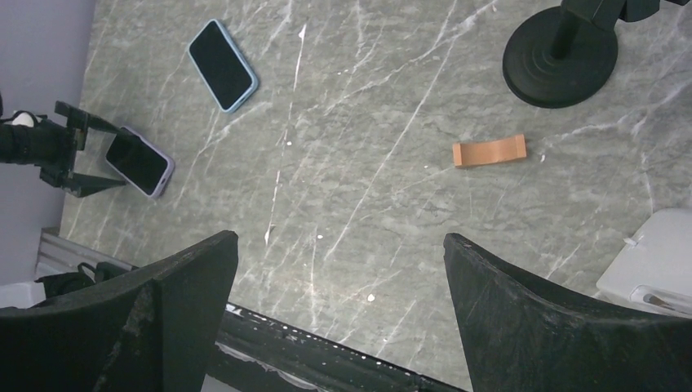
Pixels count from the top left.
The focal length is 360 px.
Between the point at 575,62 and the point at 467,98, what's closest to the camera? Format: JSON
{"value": "point at 575,62"}
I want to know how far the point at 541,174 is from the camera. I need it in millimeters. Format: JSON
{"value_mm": 392}
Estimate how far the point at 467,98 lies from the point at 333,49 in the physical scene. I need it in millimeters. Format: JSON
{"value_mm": 201}
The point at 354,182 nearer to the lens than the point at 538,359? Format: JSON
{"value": false}
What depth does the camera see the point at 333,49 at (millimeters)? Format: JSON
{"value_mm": 497}
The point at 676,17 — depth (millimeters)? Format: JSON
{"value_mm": 353}
